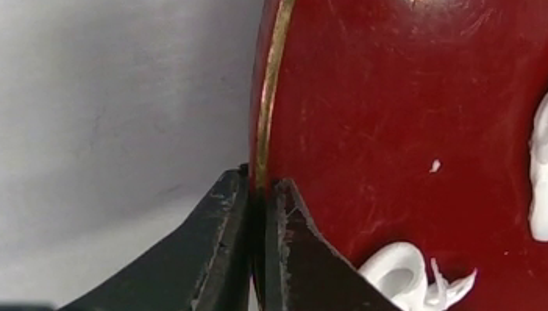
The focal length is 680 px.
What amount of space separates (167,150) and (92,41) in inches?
1.26

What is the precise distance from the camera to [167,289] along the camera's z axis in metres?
0.09

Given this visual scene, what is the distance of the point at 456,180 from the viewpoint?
18.4 cm

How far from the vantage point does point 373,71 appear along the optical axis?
156 mm

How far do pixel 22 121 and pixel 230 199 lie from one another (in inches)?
2.14

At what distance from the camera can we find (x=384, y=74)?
0.519 ft

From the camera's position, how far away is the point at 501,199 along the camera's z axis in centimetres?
19.5

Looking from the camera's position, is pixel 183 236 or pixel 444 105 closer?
pixel 183 236

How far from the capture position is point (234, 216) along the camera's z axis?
11.7 cm

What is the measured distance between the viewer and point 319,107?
5.99 inches

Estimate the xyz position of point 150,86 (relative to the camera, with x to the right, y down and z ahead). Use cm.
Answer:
(-2.8, -1.6, 15.4)

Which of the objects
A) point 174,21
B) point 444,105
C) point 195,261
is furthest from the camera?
point 444,105

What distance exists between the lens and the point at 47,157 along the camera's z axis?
0.503 feet

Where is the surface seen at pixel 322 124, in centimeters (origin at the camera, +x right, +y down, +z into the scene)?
(1.1, -0.7, 15.5)

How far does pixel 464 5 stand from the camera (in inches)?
6.34

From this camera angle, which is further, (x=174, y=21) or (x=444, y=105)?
(x=444, y=105)

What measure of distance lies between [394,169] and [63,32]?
3.38 inches

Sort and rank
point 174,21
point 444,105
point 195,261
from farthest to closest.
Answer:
point 444,105, point 174,21, point 195,261

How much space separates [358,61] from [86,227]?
75 mm

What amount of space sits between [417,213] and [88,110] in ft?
0.29

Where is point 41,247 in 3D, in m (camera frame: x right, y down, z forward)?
(-0.055, 0.022, 0.162)
